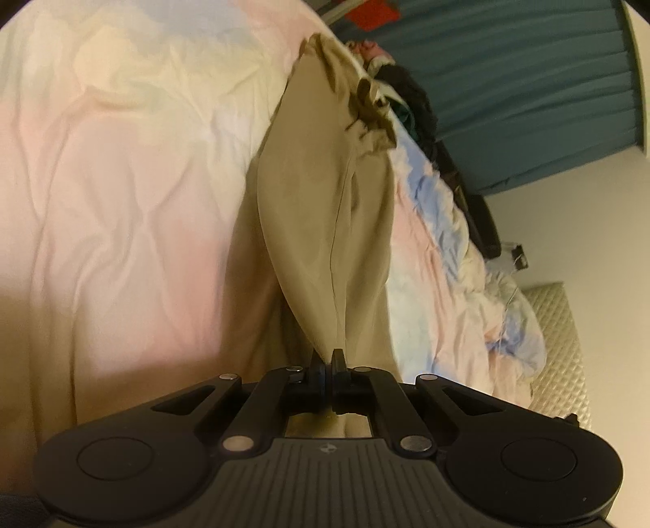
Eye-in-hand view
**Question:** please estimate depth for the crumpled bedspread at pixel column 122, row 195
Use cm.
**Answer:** approximately 15.8cm

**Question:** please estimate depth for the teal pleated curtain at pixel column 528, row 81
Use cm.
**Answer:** approximately 130.1cm

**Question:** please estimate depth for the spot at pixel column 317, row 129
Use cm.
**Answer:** approximately 36.4cm

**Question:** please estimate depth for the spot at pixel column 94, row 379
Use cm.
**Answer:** approximately 12.2cm

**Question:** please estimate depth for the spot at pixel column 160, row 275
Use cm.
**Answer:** approximately 17.4cm

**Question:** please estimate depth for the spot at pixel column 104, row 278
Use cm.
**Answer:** approximately 14.0cm

